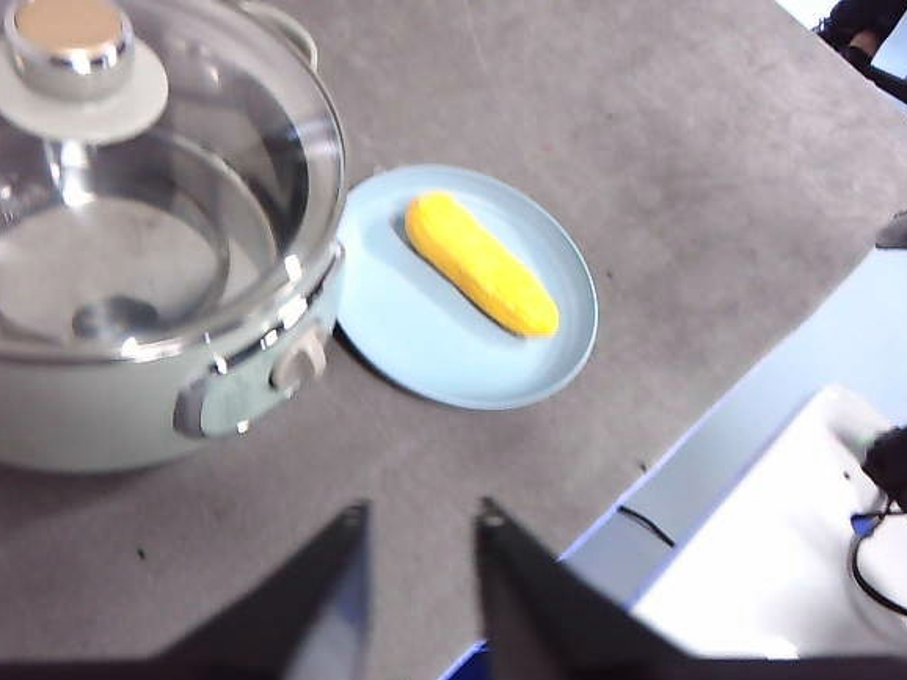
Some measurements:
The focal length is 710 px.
Going straight from the plate near (405, 318) to the lid near (126, 195) covers 185 mm.
The real-world length of the corn near (444, 231) comes to approximately 134 mm.
The width of the corn near (444, 231) is 43 mm.
